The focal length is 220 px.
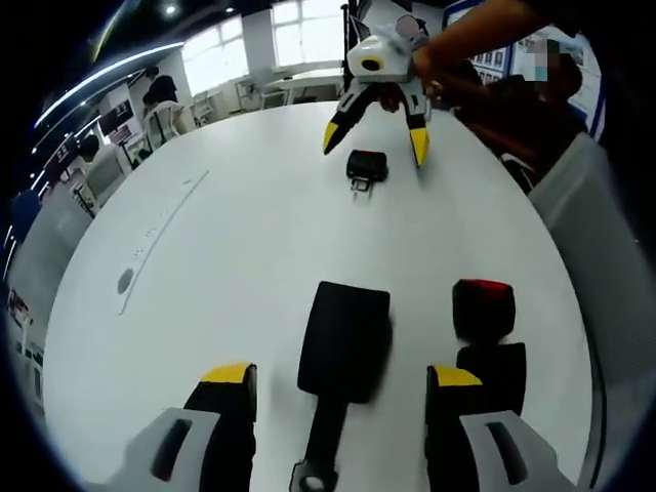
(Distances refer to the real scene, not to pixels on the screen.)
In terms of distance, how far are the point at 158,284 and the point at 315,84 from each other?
6.455 ft

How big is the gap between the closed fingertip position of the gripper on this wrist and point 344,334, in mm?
19

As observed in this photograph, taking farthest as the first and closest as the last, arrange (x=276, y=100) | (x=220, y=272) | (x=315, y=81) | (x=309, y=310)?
(x=276, y=100)
(x=315, y=81)
(x=220, y=272)
(x=309, y=310)

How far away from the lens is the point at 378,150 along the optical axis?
0.313 meters

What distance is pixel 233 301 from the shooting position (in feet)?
0.565

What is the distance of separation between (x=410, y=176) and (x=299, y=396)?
277 mm

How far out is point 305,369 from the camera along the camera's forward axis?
0.116 metres

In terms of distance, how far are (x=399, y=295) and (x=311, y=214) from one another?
0.126m

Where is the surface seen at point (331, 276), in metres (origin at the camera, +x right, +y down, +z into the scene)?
(-0.006, 0.010, 0.182)

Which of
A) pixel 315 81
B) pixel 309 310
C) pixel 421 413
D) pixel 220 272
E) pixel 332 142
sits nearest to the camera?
pixel 421 413

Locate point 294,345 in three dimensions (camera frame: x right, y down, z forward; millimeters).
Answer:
(-32, 60, 149)

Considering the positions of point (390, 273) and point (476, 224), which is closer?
point (390, 273)

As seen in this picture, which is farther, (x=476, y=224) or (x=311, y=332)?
(x=476, y=224)

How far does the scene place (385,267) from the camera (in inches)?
7.26

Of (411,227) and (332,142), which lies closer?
(411,227)

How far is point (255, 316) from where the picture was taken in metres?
0.164

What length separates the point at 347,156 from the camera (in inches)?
11.94

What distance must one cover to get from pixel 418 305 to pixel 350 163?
184 mm

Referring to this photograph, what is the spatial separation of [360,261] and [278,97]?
2211 mm

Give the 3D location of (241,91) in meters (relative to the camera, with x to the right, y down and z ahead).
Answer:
(-1.783, -3.160, 2.730)

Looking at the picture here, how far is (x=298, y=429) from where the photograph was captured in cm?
11.3

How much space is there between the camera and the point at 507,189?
25.5cm

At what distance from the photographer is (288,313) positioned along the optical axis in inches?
6.48

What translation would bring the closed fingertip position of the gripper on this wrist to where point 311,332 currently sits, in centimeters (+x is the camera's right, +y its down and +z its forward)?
(-2.0, -1.8, 1.0)

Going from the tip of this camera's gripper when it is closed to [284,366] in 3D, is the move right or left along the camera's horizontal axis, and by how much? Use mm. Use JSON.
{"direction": "left", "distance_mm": 42}

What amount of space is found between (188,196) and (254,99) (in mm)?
4092

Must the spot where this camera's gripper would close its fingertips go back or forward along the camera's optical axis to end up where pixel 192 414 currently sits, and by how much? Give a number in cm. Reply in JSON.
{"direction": "back", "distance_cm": 6.3}
